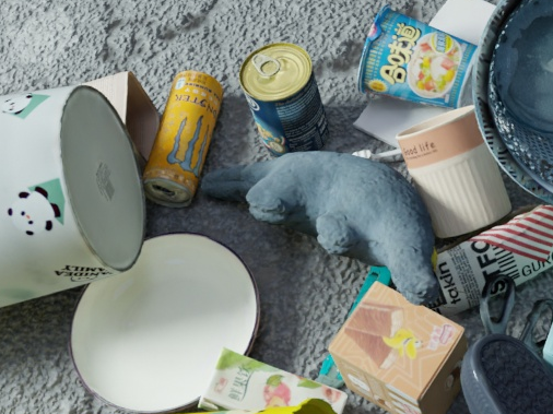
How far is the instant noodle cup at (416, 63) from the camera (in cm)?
104.2
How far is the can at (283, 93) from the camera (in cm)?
104.9
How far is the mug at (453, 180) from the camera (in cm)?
97.3
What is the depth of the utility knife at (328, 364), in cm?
96.4
